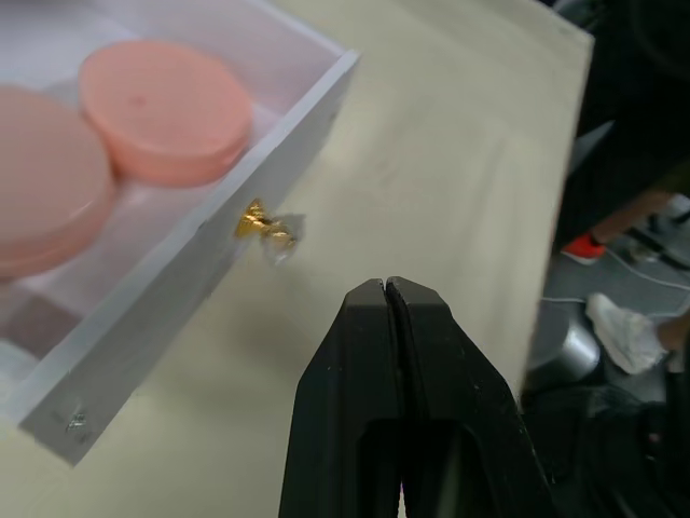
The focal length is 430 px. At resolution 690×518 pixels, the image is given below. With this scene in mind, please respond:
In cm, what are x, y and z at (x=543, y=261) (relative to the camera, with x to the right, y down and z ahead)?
(13.7, 0.3, 29.4)

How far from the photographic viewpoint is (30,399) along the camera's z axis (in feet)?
0.229

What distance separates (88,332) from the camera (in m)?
0.077

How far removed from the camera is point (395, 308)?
3.16 inches

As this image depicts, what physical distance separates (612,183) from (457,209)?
84.7 cm

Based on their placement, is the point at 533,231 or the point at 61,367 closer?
the point at 61,367

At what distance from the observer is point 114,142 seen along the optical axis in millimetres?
136

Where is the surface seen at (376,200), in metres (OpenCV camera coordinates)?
(0.019, -0.036, 0.268)

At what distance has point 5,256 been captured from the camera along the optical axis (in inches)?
4.66

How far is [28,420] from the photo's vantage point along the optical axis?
7.0 cm

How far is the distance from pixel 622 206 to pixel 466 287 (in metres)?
0.937

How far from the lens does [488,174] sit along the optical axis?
32.8cm

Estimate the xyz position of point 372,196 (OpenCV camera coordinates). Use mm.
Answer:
(17, -38, 267)

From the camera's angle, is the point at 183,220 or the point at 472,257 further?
the point at 472,257

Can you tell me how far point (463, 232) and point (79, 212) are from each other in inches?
8.69

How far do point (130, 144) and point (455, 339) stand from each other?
0.119 metres

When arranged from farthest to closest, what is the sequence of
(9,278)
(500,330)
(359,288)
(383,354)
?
1. (500,330)
2. (9,278)
3. (359,288)
4. (383,354)

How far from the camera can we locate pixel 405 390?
66mm

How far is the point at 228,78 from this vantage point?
160 millimetres

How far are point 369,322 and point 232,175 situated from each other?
0.062 meters

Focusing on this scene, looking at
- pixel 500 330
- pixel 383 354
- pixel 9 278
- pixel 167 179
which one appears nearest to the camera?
pixel 383 354

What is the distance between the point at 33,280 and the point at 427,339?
11.5 centimetres

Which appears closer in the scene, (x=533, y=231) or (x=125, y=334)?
(x=125, y=334)
